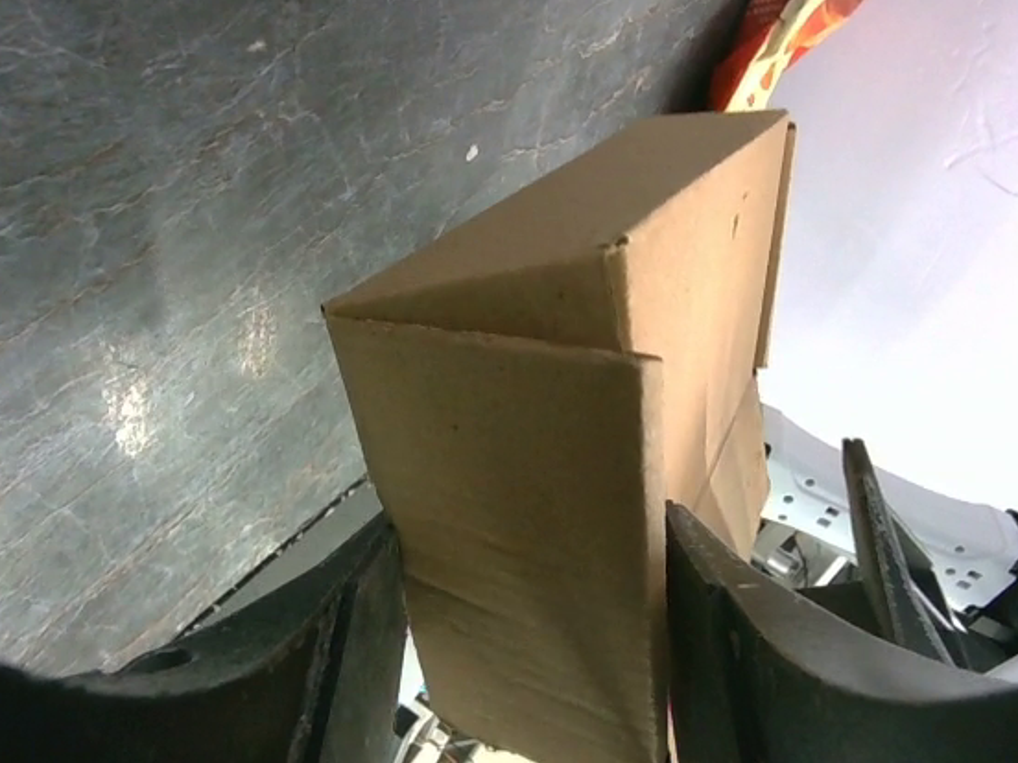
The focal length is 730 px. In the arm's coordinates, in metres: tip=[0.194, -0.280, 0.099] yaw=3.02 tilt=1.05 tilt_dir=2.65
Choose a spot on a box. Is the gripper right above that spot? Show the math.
Box: at (552, 303)
Going straight down, the gripper lands at: (188, 303)
Error right in the image ≈ 0.011 m
Error up in the image ≈ 0.063 m
Image right, in the arm's axes = (cos(yaw), sin(yaw)) = (cos(3.02), sin(3.02)) = (-0.993, 0.121)
Image up, in the arm's axes = (-sin(yaw), cos(yaw)) = (-0.121, -0.993)
Move = error right × image right + error up × image up = 0.011 × (-0.993, 0.121) + 0.063 × (-0.121, -0.993) = (-0.019, -0.061) m
New position = tip + move = (0.194, -0.280) + (-0.019, -0.061) = (0.175, -0.341) m
Distance to move = √((-0.019)² + (-0.061)²) = 0.064 m
Lined up (within 0.02 m)? 0.064 ≥ 0.02, so no
